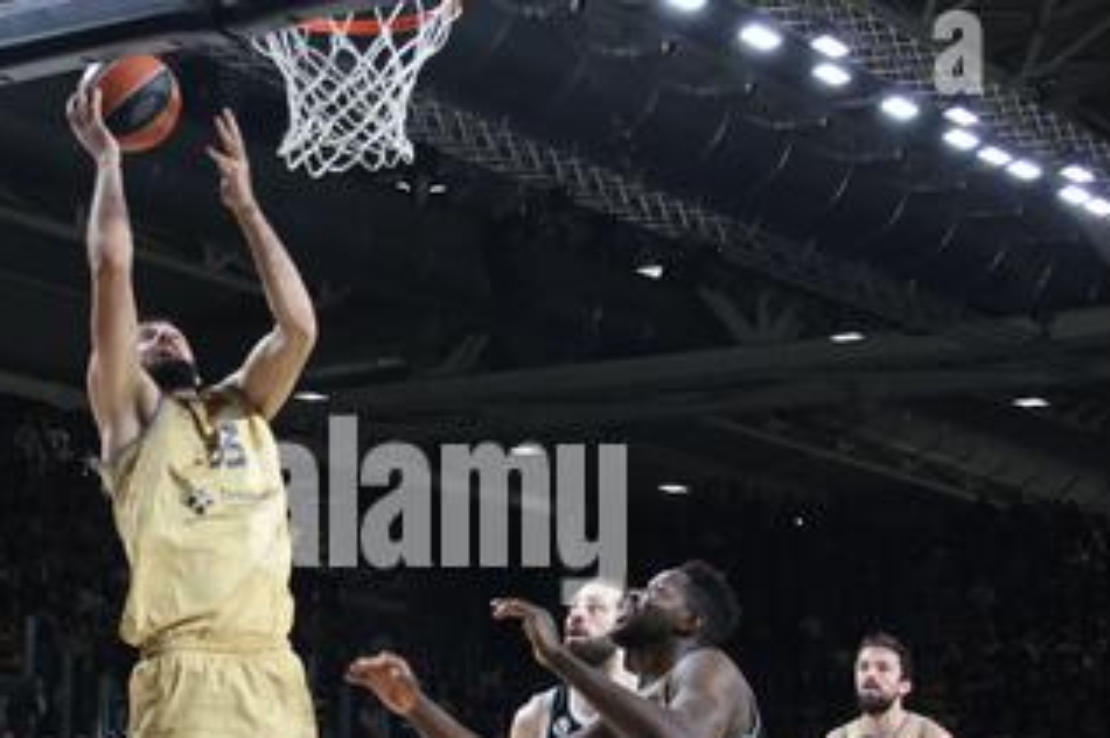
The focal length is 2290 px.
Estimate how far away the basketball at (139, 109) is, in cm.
639.8
